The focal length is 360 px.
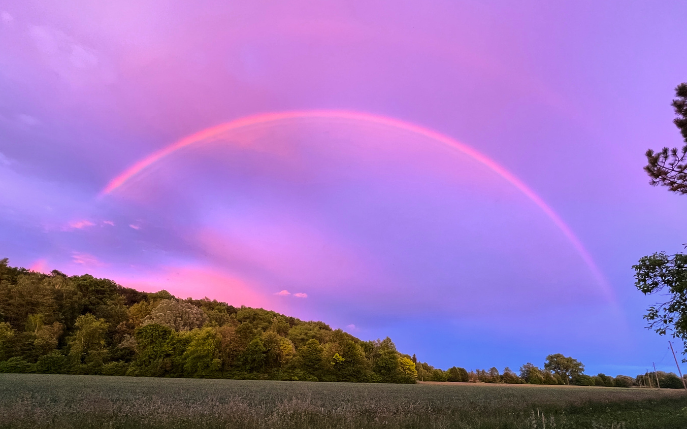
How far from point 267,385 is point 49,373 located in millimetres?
34483

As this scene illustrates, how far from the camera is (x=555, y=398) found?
24540 millimetres

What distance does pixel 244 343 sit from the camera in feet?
234

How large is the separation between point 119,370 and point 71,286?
2419 centimetres

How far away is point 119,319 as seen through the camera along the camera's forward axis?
75672 millimetres

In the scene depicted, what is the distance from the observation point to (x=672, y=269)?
469 inches

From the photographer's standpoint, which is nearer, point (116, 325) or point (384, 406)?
point (384, 406)

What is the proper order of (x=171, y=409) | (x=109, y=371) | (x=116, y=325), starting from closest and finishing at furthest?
(x=171, y=409) → (x=109, y=371) → (x=116, y=325)

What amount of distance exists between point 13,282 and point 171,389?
73419 mm

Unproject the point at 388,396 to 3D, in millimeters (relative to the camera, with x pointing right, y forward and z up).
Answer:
(2863, 23389, -11800)

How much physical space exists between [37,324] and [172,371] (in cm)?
2222

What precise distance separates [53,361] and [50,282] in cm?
2633

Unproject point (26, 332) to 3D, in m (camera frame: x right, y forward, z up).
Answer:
(-47.09, 53.64, -17.52)

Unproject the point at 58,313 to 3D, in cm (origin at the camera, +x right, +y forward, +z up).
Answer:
(-5031, 6379, -1750)

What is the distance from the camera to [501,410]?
1394cm

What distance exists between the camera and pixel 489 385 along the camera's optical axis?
66.4 m

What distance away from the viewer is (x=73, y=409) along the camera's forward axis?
934 cm

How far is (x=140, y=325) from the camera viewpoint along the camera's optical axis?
7107cm

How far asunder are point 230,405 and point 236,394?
10112 millimetres

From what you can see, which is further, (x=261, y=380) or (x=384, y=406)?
(x=261, y=380)

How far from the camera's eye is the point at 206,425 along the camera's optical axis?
7271 millimetres

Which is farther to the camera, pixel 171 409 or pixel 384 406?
pixel 384 406

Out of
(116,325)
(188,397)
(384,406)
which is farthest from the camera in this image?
(116,325)
